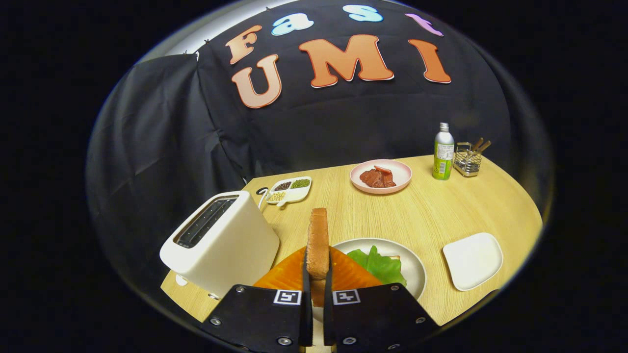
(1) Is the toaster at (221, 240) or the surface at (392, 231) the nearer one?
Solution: the toaster at (221, 240)
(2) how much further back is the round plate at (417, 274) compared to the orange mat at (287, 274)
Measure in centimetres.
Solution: approximately 8.6 centimetres
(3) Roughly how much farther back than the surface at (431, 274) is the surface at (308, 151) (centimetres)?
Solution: approximately 63.9 centimetres
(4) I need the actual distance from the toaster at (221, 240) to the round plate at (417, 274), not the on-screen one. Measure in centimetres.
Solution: approximately 29.3 centimetres
